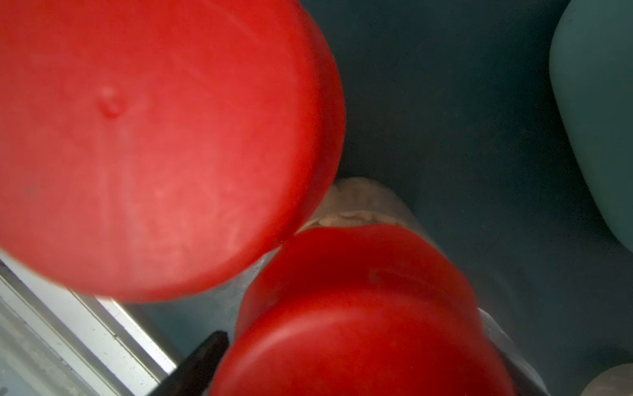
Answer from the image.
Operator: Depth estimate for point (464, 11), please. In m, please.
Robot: 0.155
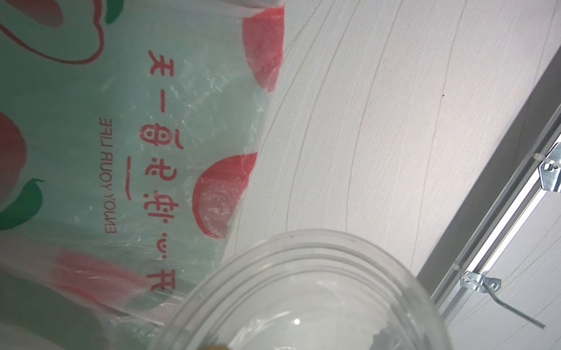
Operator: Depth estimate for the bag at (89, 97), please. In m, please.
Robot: 0.156
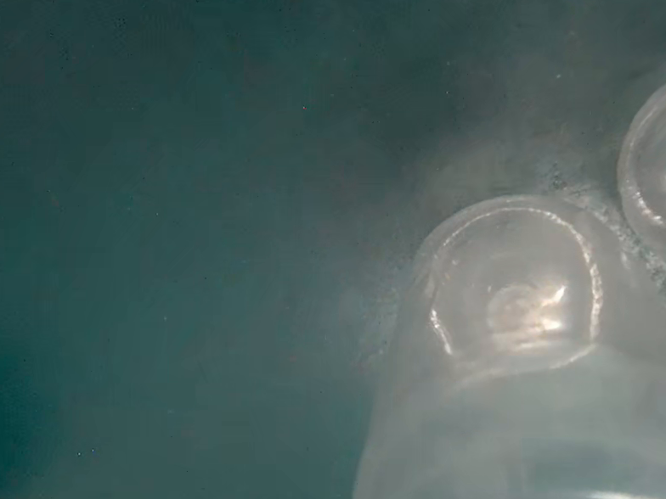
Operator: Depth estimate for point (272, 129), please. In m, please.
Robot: 0.235
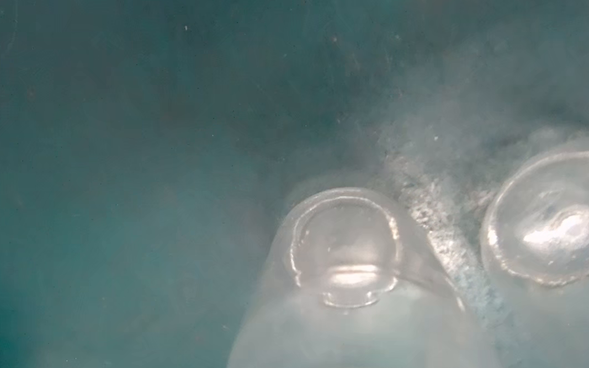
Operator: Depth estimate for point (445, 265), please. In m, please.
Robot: 0.182
